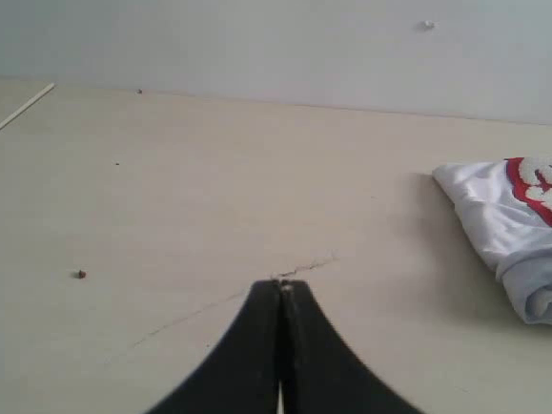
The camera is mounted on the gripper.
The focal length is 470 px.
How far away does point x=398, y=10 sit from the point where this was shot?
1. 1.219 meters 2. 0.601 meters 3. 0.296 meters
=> 2
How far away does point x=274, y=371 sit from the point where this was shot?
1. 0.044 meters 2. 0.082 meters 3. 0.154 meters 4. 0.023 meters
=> 2
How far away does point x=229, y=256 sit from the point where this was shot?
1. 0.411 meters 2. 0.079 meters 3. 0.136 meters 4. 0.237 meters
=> 1
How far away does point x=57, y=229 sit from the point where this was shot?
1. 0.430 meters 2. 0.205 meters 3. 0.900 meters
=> 1
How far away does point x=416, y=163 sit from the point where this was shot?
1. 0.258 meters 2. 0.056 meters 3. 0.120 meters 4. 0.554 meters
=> 4
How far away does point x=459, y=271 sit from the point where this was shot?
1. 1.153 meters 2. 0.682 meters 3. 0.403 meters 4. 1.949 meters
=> 3
